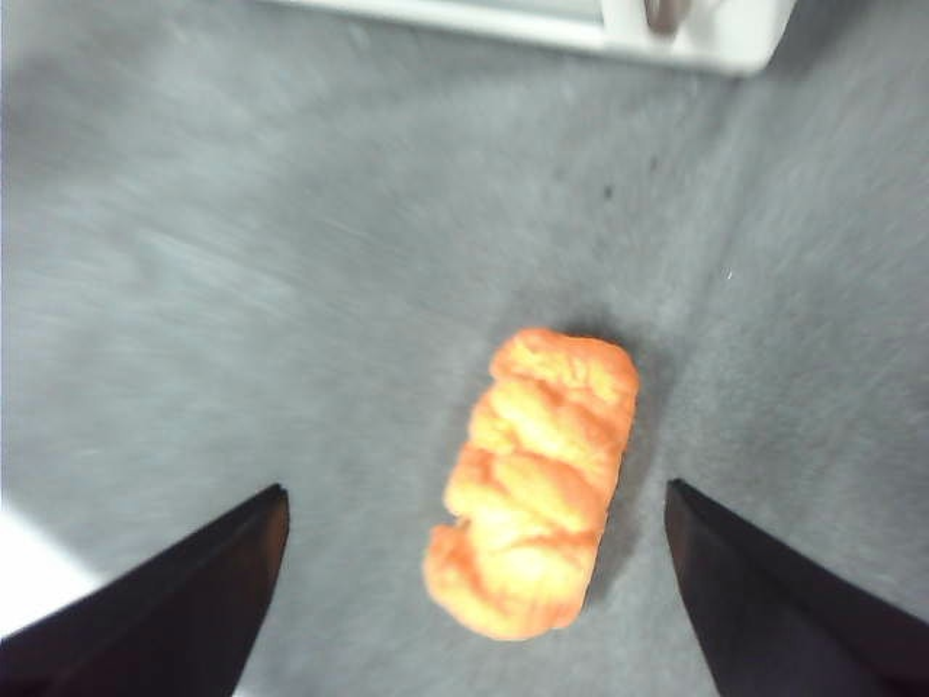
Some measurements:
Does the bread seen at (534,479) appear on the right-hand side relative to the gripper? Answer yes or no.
Yes.
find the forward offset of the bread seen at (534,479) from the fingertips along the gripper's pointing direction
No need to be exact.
Approx. 0.08 metres.
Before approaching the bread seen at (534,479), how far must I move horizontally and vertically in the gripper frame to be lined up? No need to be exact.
0.02 metres right, then 0.05 metres down.
